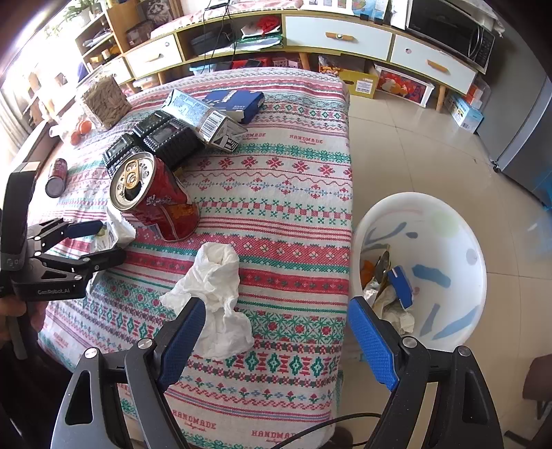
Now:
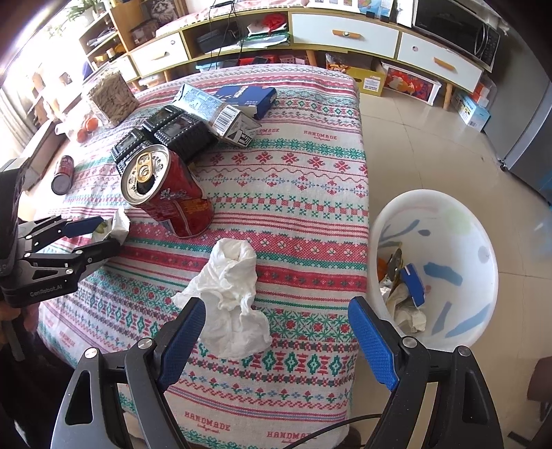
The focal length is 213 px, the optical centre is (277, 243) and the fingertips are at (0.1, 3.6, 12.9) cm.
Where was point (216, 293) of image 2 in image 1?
[200, 294]
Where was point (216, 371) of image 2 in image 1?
[202, 371]
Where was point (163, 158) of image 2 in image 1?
[149, 165]
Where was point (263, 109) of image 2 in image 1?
[251, 114]
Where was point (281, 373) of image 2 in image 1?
[264, 373]
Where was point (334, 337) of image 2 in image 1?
[315, 339]
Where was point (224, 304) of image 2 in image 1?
[208, 306]
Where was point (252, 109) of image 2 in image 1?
[239, 114]
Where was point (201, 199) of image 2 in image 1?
[186, 204]
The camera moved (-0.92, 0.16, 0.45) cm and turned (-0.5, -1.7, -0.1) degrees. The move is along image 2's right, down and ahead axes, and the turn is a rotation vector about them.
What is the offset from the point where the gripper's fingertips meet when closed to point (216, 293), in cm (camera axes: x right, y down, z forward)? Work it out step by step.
In image 1: (200, 294)
Lens distortion: too large to triangulate
Depth by eye ≈ 14.3 cm
Right of the camera ≈ -4.3 cm
Down from the camera ≈ 3.5 cm
Offset = (right, down, depth) - fingertips = (-4.3, 3.5, 14.3) - (0.1, 3.6, 12.9) = (-4.4, -0.1, 1.4) cm
Between the fingers? maybe
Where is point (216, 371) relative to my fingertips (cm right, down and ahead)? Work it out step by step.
In image 1: (202, 371)
Lens distortion: too large to triangulate
Depth by eye ≈ 13.9 cm
Right of the camera ≈ -4.7 cm
Down from the camera ≈ 10.0 cm
Offset = (right, down, depth) - fingertips = (-4.7, 10.0, 13.9) - (0.1, 3.6, 12.9) = (-4.8, 6.4, 1.0) cm
Between the fingers? no
